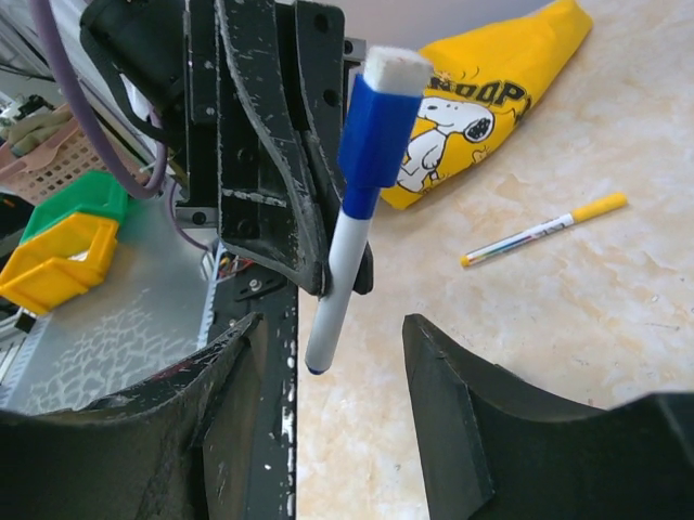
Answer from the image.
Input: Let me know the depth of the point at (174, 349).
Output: 0.496 meters.
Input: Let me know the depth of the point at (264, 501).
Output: 0.334 meters.
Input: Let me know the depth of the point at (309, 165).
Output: 0.144 meters.
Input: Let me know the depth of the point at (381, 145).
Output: 0.095 meters.
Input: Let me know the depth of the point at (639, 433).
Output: 0.037 meters.
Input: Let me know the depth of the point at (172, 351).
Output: 0.494 meters.
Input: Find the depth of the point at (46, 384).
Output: 0.574 meters.
